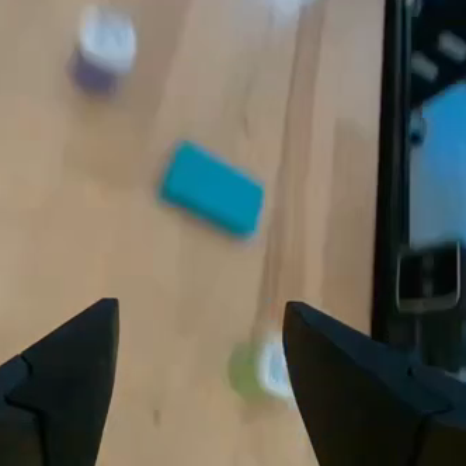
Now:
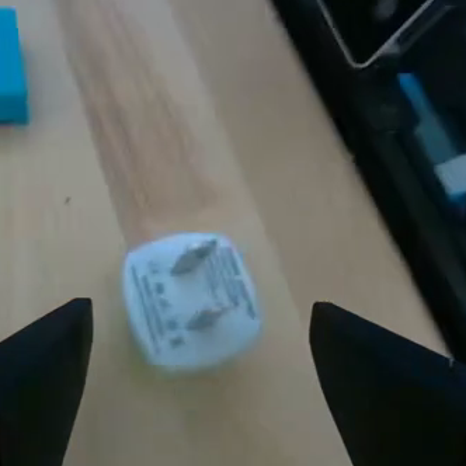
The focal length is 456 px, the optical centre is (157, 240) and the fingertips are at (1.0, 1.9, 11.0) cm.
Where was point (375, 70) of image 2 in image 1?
[405, 313]
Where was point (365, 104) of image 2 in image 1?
[391, 326]
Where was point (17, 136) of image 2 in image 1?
[232, 247]
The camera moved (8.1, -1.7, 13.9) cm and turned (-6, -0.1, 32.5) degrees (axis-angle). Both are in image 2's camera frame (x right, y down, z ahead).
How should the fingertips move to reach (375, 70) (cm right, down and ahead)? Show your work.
Same point in image 1: (405, 313)
Lens distortion: small
With the camera's turn undone = (405, 313) rotated by (6, 0.1, -32.5) degrees = (394, 122)
Parallax in y = 122 - 70 = 52 px
Pixels from centre = 122 - 240 = -118 px
Depth = (focal length * move down - pixels from centre * move ahead) / parallax = (456 * (-1.7) - (-118) * 13.9) / 52 = (-775.2 - (-1640.2)) / 52 = 865 / 52 = 16.6 cm
Right of the camera = (x - centre x) * depth / focal length = (375 - 157) * 16.6 / 456 = 7.9 cm
Down from the camera = (y - centre y) * depth / focal length = (70 - 240) * 16.6 / 456 = -6.2 cm
Offset = (right, down, depth) - fingertips = (7.9, -6.2, 16.6) - (1.0, 1.9, 11.0) = (6.9, -8.1, 5.6) cm
Between the fingers? no
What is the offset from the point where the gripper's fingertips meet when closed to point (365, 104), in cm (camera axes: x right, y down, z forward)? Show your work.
Same point in image 1: (391, 326)
Lens distortion: small
With the camera's turn undone = (391, 326) rotated by (6, 0.1, -32.5) degrees = (389, 141)
Parallax in y = 141 - 104 = 37 px
Pixels from centre = 141 - 240 = -99 px
Depth = (focal length * move down - pixels from centre * move ahead) / parallax = (456 * (-1.7) - (-99) * 13.9) / 37 = (-775.2 - (-1376.1)) / 37 = 600.9 / 37 = 16.2 cm
Right of the camera = (x - centre x) * depth / focal length = (365 - 157) * 16.2 / 456 = 7.4 cm
Down from the camera = (y - centre y) * depth / focal length = (104 - 240) * 16.2 / 456 = -4.8 cm
Offset = (right, down, depth) - fingertips = (7.4, -4.8, 16.2) - (1.0, 1.9, 11.0) = (6.4, -6.7, 5.2) cm
Between the fingers? no
